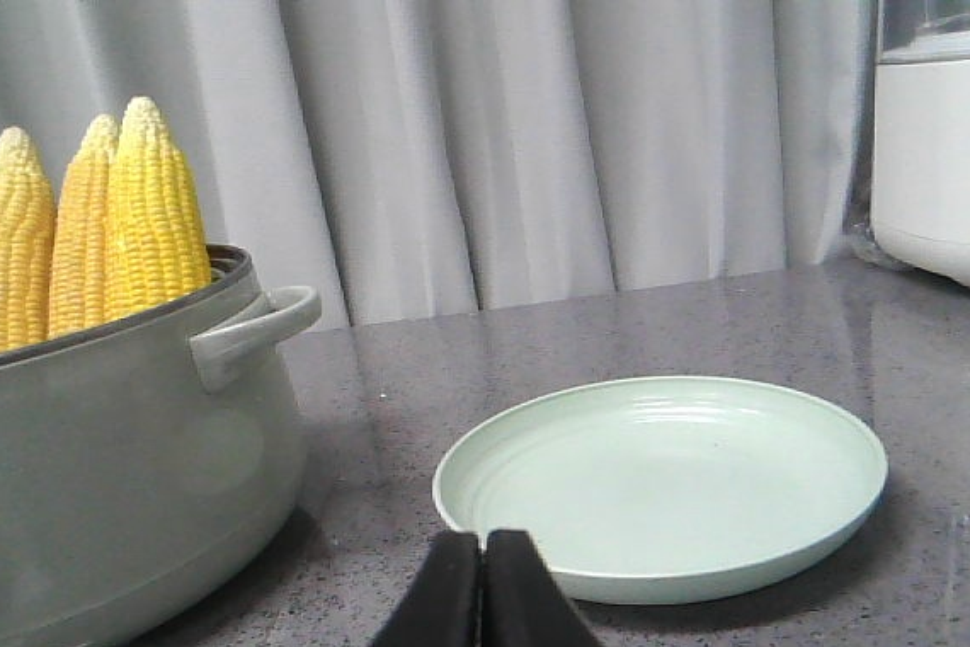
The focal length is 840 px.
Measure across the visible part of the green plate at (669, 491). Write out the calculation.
Actual size: about 18.6 cm
Endpoints: (433, 491), (884, 491)
Size in the image = 884 - 433 = 451 px
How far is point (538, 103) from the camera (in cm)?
72.7
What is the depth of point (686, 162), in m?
0.751
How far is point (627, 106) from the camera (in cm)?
73.8
